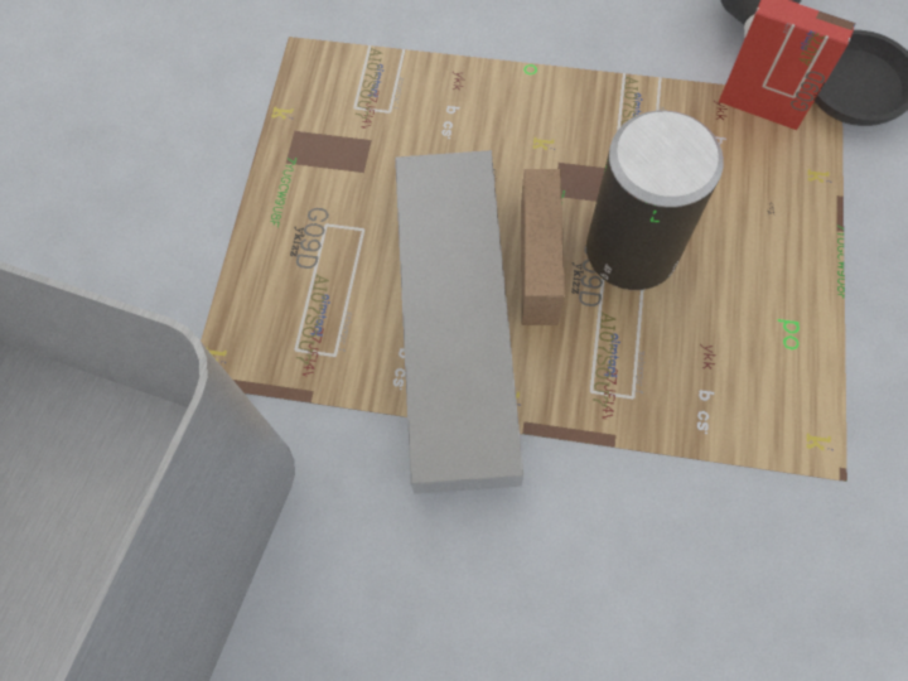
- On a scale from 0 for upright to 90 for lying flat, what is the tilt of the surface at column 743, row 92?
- 0°
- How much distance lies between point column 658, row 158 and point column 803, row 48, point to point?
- 17 centimetres
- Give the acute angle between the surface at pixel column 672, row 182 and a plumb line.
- 90°
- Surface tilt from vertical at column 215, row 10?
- 90°
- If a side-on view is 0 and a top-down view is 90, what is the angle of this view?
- 68°
